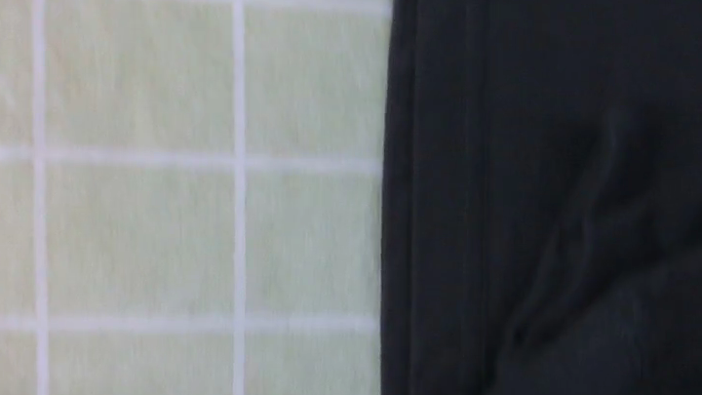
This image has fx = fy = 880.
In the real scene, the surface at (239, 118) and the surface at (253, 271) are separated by 0.040 m, point to point.
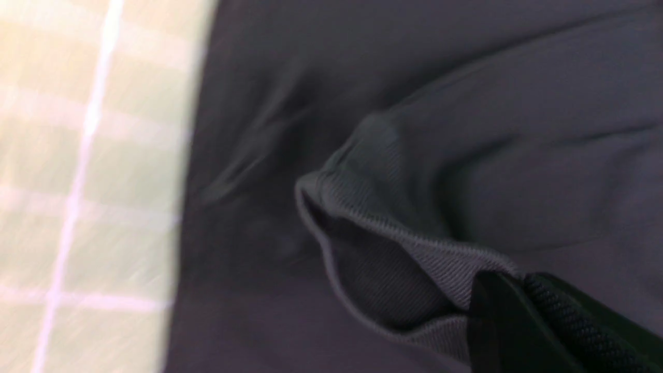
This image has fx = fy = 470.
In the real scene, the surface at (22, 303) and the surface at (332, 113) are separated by 0.154 m, point to point.
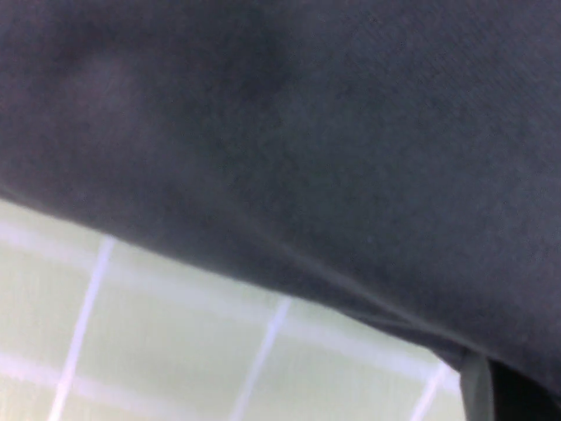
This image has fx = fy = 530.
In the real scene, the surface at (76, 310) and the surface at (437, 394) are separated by 0.096 m, point to point.
